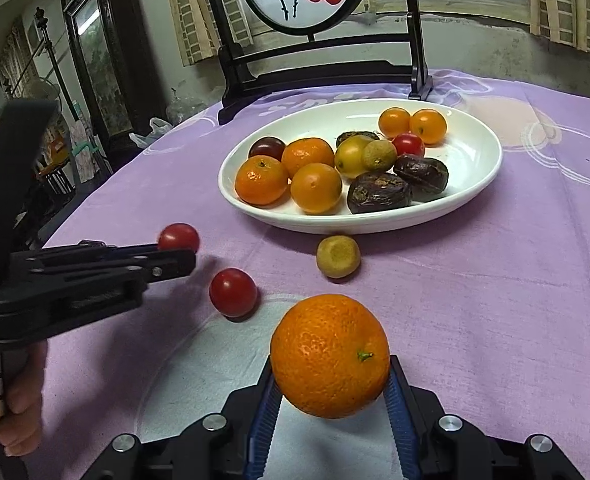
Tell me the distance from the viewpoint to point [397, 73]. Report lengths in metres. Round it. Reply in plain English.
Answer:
Maybe 0.42 m.
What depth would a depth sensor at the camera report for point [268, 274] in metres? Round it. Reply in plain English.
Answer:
I'd estimate 0.21 m.
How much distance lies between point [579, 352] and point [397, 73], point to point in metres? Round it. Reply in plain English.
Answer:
My estimate is 0.45 m.
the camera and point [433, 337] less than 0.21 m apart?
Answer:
yep
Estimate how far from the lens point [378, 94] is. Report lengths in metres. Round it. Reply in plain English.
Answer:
Point [378, 94] sits about 0.45 m away.
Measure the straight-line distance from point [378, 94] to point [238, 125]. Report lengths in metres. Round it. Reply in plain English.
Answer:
0.23 m
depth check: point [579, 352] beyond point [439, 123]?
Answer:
nope
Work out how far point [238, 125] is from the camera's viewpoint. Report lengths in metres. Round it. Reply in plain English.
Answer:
That's 0.48 m.
